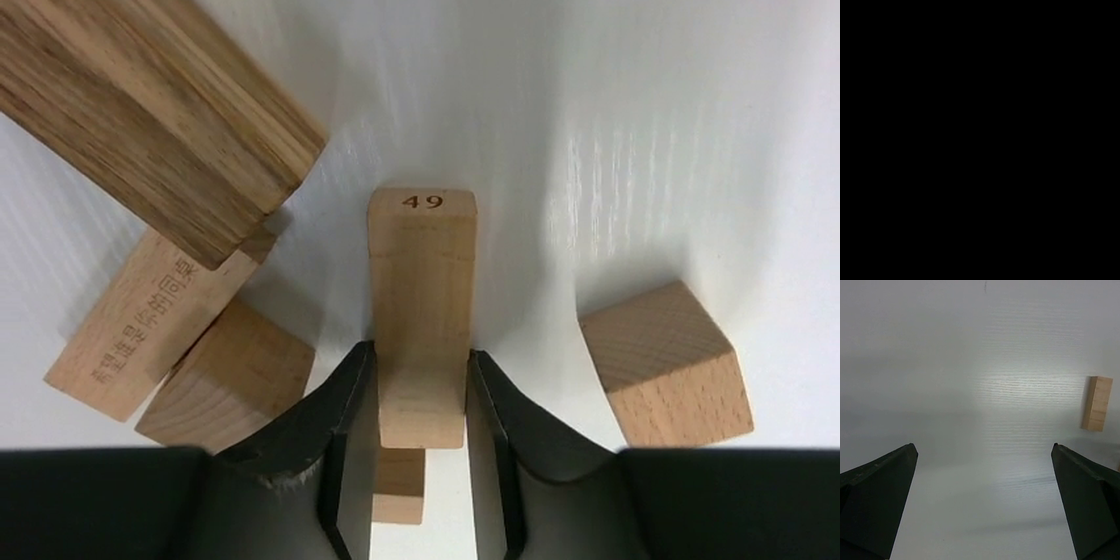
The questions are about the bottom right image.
(1) Should the end effector go left or right so it's aligned with the wood blocks at pixel (1096, 402)?
Solution: From what I can see, right.
(2) Compute the distance along the gripper's forward axis from the finger tips to the wood blocks at pixel (1096, 402). Round it.
Solution: 14 centimeters ahead.
